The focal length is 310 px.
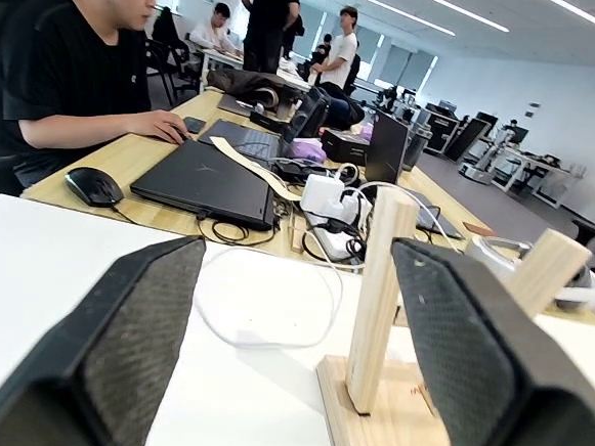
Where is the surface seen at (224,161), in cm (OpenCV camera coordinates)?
(-18.7, -15.9, 80.6)

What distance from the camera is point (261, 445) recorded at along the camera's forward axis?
275 millimetres

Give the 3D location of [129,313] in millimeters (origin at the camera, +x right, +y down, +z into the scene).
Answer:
(-34, 18, 62)

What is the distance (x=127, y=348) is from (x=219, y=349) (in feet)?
1.033

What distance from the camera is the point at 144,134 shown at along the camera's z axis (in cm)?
84.7

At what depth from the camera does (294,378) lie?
1.122 ft

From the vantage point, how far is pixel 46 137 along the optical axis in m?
0.758

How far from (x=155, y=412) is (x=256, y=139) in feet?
3.671

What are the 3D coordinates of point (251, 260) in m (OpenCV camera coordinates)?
(-0.076, 0.061, 0.506)

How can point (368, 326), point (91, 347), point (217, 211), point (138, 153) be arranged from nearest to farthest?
1. point (91, 347)
2. point (368, 326)
3. point (217, 211)
4. point (138, 153)

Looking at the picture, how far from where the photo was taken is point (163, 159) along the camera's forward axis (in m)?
0.707

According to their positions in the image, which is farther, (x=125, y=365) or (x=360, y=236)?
(x=360, y=236)

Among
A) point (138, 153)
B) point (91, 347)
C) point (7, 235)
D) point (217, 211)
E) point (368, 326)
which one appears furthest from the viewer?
point (138, 153)

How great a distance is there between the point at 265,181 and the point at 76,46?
1.950 ft

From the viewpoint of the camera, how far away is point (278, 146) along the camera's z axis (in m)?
1.139

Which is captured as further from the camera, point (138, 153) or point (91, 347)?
point (138, 153)

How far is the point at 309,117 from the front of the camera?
1.110 meters

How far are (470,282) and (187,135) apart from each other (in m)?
0.940

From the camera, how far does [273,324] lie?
15.80 inches

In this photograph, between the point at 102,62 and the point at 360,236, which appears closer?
the point at 360,236

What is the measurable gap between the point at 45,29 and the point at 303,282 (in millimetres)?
864

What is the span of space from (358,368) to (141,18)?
1.031 m

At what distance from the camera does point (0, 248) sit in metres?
0.380
